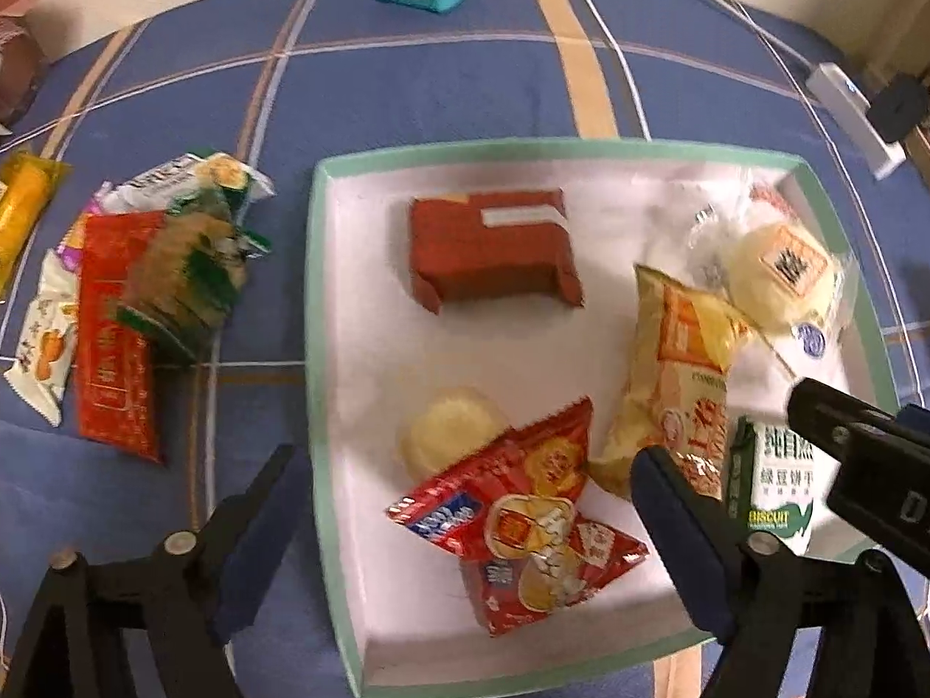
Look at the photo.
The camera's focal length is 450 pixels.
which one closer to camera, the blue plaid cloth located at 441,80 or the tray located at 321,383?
tray
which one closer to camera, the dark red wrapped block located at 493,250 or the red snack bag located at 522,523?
red snack bag
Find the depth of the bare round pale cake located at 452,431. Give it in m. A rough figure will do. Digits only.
0.15
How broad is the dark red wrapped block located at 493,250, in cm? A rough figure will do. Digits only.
5
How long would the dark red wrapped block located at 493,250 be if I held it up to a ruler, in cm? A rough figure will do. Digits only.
7
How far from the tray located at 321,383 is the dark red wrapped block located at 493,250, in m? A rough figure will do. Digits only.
0.09
